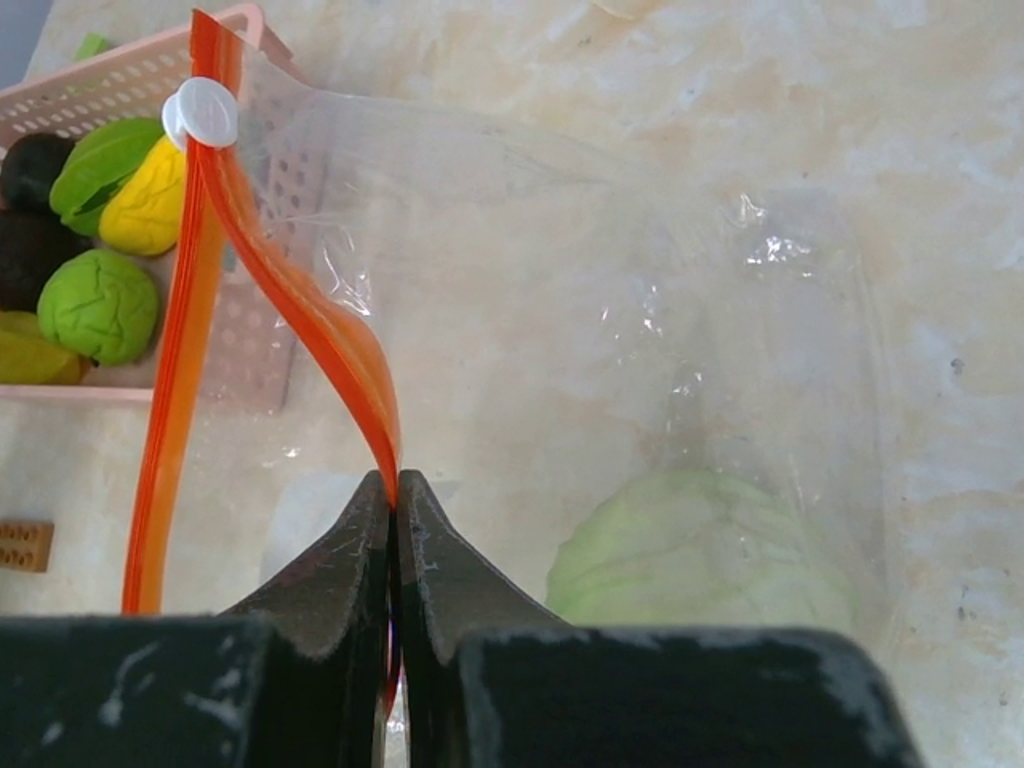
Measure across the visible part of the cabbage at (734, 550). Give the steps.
Real size ≈ 9.8 cm
Edges: (562, 545), (831, 553)
Apparent size = sqrt((831 - 562)^2 + (553 - 545)^2) = 269 px
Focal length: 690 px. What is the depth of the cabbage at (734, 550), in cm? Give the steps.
Depth = focal length * real size / apparent size = 690 * 9.8 / 269 = 25.1 cm
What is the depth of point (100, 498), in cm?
44.8
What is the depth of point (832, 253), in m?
0.267
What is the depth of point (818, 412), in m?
0.257
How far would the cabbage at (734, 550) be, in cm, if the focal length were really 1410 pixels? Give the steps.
Depth = focal length * real size / apparent size = 1410 * 9.8 / 269 = 51.4 cm
